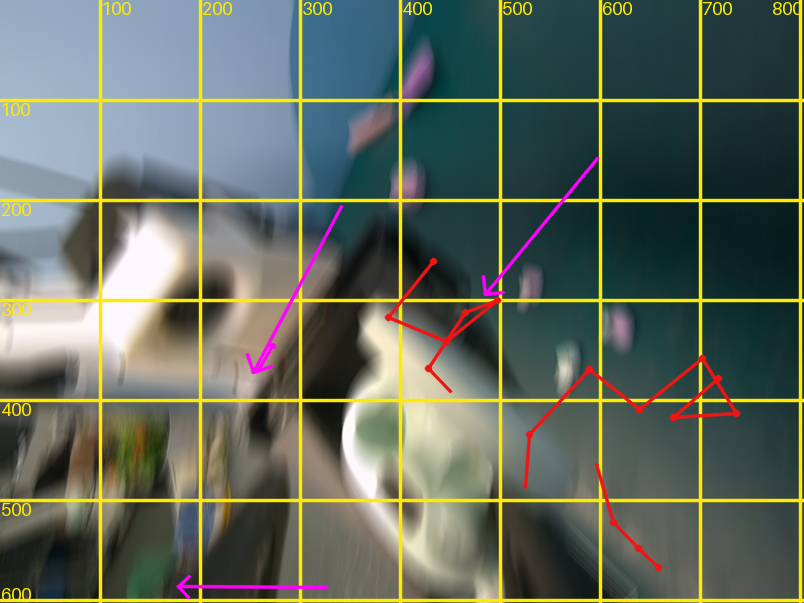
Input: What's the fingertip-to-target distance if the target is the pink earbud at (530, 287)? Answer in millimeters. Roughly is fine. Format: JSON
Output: {"result_mm": 350}
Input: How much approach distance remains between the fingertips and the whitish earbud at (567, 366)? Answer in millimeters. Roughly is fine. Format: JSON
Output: {"result_mm": 217}
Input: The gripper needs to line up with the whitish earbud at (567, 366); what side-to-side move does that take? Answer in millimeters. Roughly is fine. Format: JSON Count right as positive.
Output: {"right_mm": 170}
